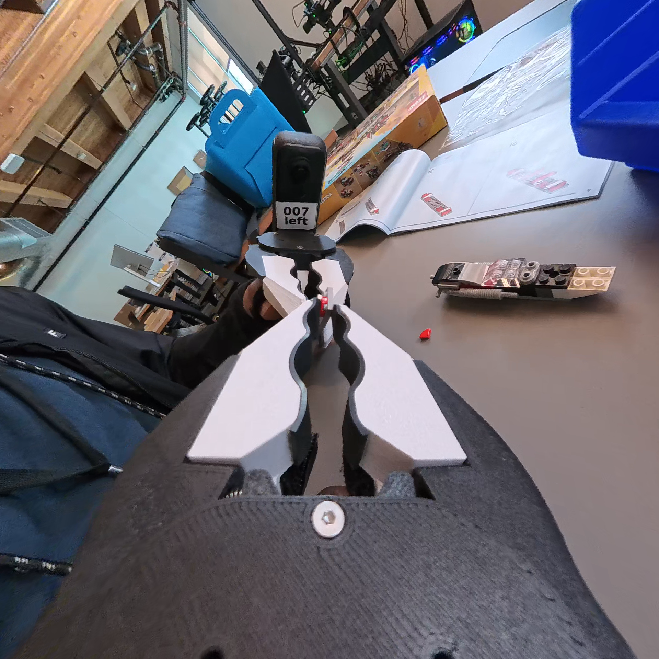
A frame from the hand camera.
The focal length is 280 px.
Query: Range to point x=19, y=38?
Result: About 289.7 cm.
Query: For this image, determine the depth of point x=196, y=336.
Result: Its depth is about 40.4 cm.
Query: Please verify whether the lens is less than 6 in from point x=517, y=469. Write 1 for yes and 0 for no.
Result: 1
